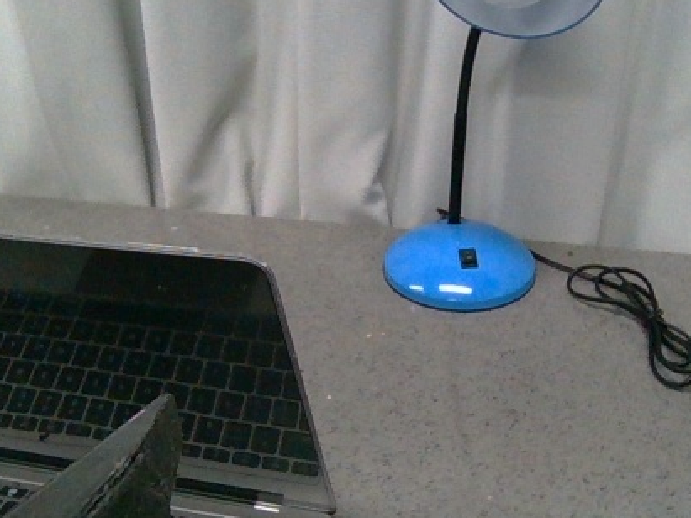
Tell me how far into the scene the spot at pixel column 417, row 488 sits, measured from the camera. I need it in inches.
It's roughly 16.1 in from the lens.
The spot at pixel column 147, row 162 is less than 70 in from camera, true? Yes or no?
yes
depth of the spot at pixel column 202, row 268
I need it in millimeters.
262 mm.
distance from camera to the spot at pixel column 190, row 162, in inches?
Estimated at 28.8 in.
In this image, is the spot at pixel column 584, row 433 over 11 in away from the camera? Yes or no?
yes
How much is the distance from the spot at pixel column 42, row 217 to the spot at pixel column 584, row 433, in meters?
It's about 0.609 m.
